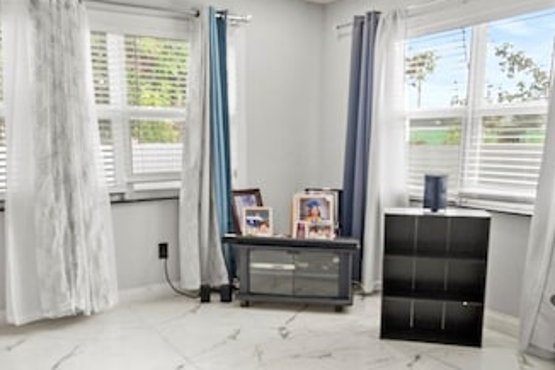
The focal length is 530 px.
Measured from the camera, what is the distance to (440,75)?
3.53 m

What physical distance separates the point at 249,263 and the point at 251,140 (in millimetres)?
1005

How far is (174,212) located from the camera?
3781 millimetres

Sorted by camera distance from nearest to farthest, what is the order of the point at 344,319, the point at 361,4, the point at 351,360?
the point at 351,360 → the point at 344,319 → the point at 361,4

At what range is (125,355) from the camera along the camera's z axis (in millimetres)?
2775

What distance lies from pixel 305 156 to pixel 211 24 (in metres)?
1.31

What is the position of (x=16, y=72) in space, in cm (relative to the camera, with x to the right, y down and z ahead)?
(-149, -63, 303)

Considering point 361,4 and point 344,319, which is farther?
point 361,4

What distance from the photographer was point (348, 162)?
12.8 feet

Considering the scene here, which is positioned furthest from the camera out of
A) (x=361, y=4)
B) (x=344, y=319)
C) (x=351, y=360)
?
(x=361, y=4)

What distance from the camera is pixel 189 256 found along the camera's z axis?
3684mm

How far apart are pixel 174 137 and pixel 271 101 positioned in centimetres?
84

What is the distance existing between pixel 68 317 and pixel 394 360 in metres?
2.04

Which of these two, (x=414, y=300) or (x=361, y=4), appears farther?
(x=361, y=4)

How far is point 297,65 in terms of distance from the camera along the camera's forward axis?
14.0ft

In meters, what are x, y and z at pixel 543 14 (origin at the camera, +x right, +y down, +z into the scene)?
(1.44, -0.92, 2.96)

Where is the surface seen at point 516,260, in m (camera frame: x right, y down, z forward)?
(1.39, 0.44, 3.09)

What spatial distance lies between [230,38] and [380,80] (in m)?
1.12

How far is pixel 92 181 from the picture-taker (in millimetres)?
3254

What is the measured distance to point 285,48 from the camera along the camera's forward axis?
4.18 m

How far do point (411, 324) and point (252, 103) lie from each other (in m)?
1.99

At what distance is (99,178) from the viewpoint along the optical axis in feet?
10.8

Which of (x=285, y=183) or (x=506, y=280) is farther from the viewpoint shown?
(x=285, y=183)
